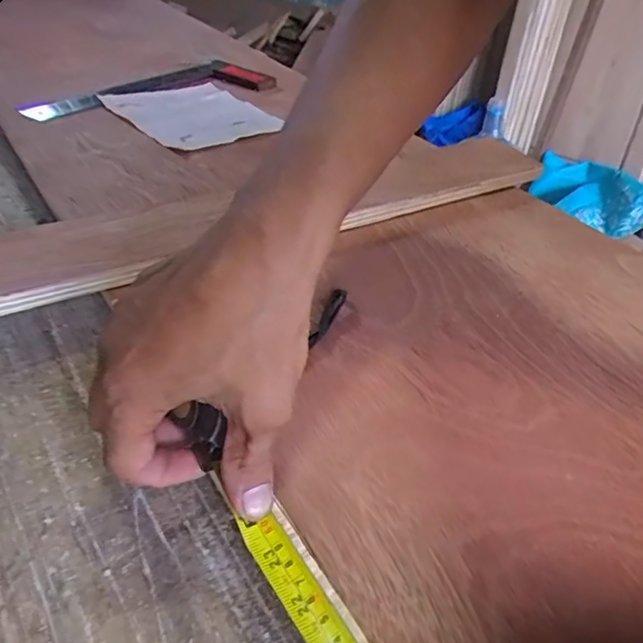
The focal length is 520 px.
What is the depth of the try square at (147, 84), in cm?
70.1
